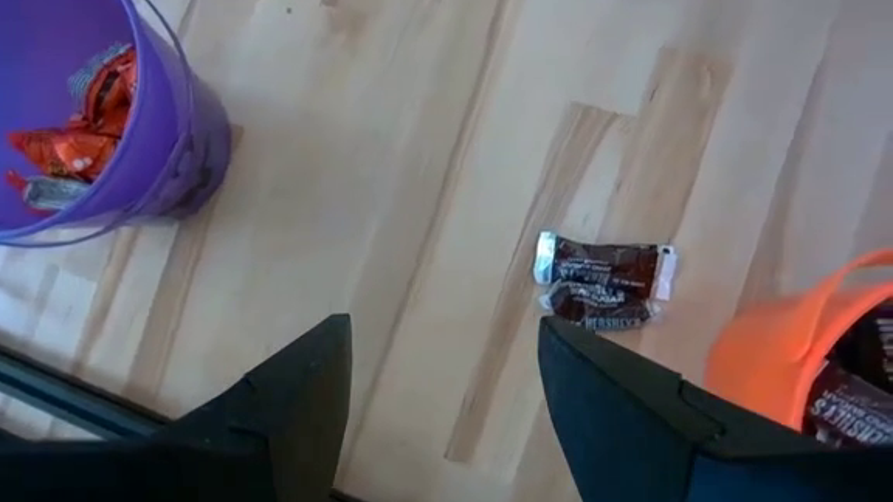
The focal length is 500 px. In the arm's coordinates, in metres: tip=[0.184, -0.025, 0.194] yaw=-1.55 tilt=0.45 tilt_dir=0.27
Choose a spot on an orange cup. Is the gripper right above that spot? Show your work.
Orange cup: at (777, 340)
Spot straight below the gripper: (458, 308)
Offset right in the picture: about 0.132 m
Offset up in the picture: about -0.011 m
Picture right, in the arm's axes = (cos(yaw), sin(yaw)) = (cos(-1.55), sin(-1.55)) = (0.021, -1.000)
Picture up, in the arm's axes = (-sin(yaw), cos(yaw)) = (1.000, 0.021)
Move = offset right * picture right + offset up * picture up = 0.132 * (0.021, -1.000) + (-0.011) * (1.000, 0.021) = (-0.008, -0.132) m
Target = tip + move = (0.184, -0.025) + (-0.008, -0.132) = (0.176, -0.157) m
Length of the move = sqrt((-0.008)^2 + (-0.132)^2) = 0.132 m
Lined up (within 0.02 m)? 0.132 >= 0.02, so no
